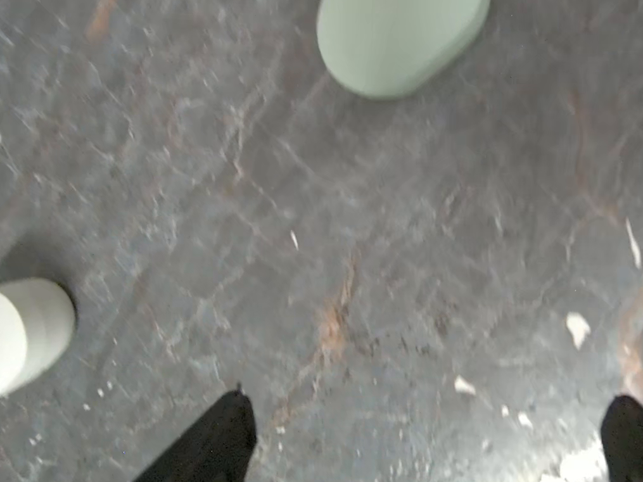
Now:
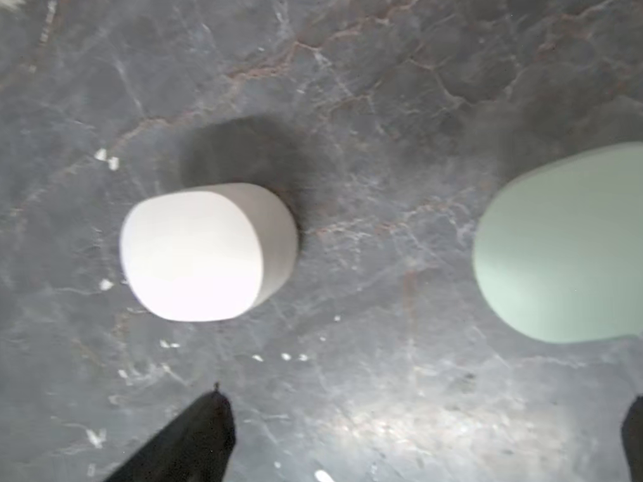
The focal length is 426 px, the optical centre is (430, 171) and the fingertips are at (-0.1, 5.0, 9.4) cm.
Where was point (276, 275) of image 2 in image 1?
[46, 331]
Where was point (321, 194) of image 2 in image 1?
[73, 262]
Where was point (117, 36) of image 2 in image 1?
out of view
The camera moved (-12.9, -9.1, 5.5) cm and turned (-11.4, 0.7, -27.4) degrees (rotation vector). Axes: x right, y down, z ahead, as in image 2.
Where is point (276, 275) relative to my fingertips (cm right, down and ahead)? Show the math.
Same point in image 1: (46, 331)
Lens distortion: small
With the camera's turn undone = (46, 331) rotated by (11.4, -0.7, 27.4) degrees = (30, 53)
Parallax in x = 30 - 276 = -246 px
Pixels from centre = 30 - 430 = -400 px
Depth = (focal length · move right - pixels from centre · move ahead) / parallax = (426 · (-12.9) - (-400) · 5.5) / (-246) = (-5495.4 - (-2200)) / (-246) = -3295.4 / (-246) = 13.4 cm
Right of the camera ≈ -4.8 cm
Down from the camera ≈ 3.1 cm
Offset = (right, down, depth) - fingertips = (-4.8, 3.1, 13.4) - (-0.1, 5.0, 9.4) = (-4.7, -1.9, 4.0) cm
Would the fingertips close on that exact spot? no
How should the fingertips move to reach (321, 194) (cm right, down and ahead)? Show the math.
Same point in image 1: (73, 262)
Lens distortion: small
With the camera's turn undone = (73, 262) rotated by (11.4, -0.7, 27.4) degrees = (76, 0)
Parallax in x = 76 - 321 = -245 px
Pixels from centre = 76 - 430 = -354 px
Depth = (focal length · move right - pixels from centre · move ahead) / parallax = (426 · (-12.9) - (-354) · 5.5) / (-245) = (-5495.4 - (-1947)) / (-245) = -3548.4 / (-245) = 14.5 cm
Right of the camera = (x - centre x) · depth / focal length = (321 - 430) · 14.5 / 426 = -3.7 cm
Down from the camera = (y - centre y) · depth / focal length = (194 - 171) · 14.5 / 426 = 0.8 cm
Offset = (right, down, depth) - fingertips = (-3.7, 0.8, 14.5) - (-0.1, 5.0, 9.4) = (-3.6, -4.2, 5.1) cm
Would the fingertips close on that exact spot? no
